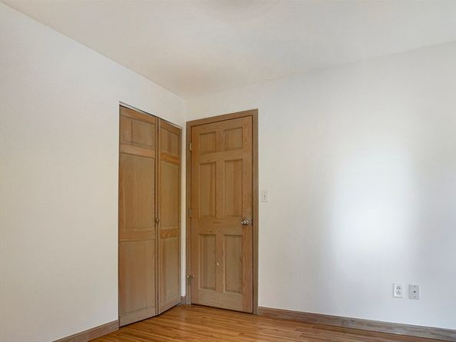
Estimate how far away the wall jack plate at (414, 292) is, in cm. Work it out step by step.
Edge pixels: (414, 284), (414, 299)
Real span: about 12.9 cm
Span in the image = 299 - 284 = 15 px
Focal length: about 370 px
Distance from the camera = focal length * real span / span in the image = 370 * 12.9 / 15 = 318.2 cm
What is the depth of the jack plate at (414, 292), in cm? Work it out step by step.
Edge pixels: (414, 284), (414, 299)
Real span: about 12.9 cm
Span in the image = 299 - 284 = 15 px
Distance from the camera = focal length * real span / span in the image = 370 * 12.9 / 15 = 318.2 cm
